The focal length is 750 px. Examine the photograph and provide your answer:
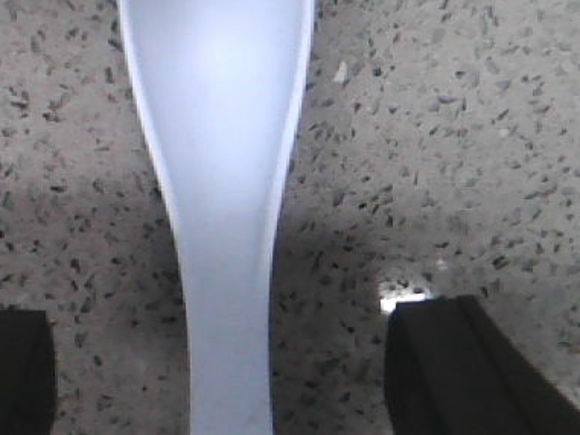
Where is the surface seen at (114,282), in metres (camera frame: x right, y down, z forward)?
(-0.037, 0.014, 0.156)

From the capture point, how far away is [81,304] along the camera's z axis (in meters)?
0.155

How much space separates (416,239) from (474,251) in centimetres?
1.3

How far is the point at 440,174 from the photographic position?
16.6cm

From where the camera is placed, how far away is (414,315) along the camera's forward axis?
0.103 m

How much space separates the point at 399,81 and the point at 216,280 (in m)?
0.059

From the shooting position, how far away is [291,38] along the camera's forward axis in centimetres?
14.2

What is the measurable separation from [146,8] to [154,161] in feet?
0.098

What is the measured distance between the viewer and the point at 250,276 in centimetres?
14.5

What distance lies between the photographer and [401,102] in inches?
6.45

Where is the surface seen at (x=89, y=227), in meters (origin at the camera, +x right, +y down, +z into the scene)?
(-0.042, 0.002, 0.155)

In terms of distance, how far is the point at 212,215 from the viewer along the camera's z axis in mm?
144

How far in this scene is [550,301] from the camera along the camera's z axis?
17.0cm

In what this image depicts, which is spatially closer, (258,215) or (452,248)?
(258,215)

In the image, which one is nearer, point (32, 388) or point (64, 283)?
point (32, 388)

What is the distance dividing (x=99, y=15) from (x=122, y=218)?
42mm

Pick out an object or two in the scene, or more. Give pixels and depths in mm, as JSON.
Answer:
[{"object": "small pale blue plastic spoon", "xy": [218, 58], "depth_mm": 143}]

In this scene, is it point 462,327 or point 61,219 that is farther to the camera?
point 61,219
